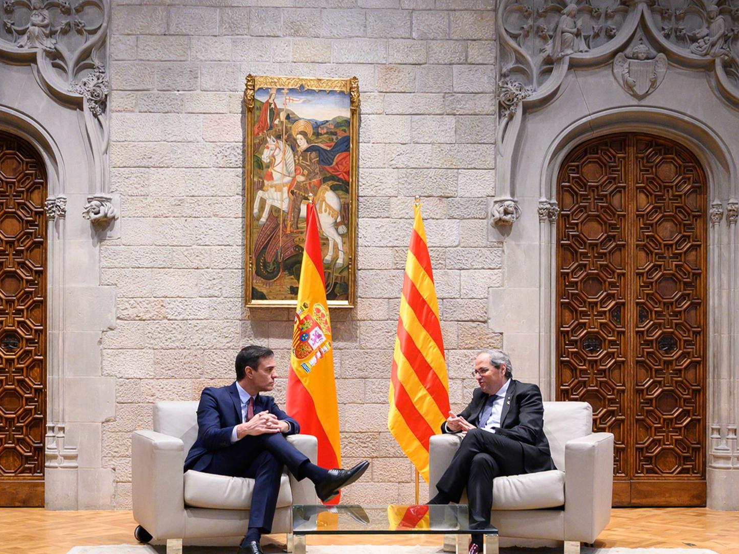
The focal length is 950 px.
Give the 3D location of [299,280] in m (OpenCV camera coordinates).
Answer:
(-0.49, 0.02, 6.65)

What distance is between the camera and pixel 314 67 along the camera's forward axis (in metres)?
6.90

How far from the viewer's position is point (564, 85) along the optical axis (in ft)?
23.1

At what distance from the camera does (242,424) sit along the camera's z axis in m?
5.21

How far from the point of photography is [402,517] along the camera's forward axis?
4.18m

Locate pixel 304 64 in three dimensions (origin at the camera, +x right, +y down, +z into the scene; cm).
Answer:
(-47, -155, 689)

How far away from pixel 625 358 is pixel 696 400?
2.03 ft

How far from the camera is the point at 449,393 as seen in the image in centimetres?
685

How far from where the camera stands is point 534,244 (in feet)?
22.9

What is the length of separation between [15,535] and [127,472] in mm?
1104

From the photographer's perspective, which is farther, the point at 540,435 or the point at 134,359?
the point at 134,359

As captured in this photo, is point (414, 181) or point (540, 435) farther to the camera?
point (414, 181)

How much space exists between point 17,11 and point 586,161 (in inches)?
170

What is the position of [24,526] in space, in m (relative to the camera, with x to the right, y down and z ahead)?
(-2.20, 1.60, 6.00)

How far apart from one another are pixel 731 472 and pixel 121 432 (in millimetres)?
4383

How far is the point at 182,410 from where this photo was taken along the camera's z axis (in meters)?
5.63

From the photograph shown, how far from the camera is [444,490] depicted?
16.9 ft

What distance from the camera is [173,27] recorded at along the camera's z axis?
268 inches

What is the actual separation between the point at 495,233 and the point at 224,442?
277 cm

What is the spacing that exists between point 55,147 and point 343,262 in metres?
2.23

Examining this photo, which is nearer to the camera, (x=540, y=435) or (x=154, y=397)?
(x=540, y=435)
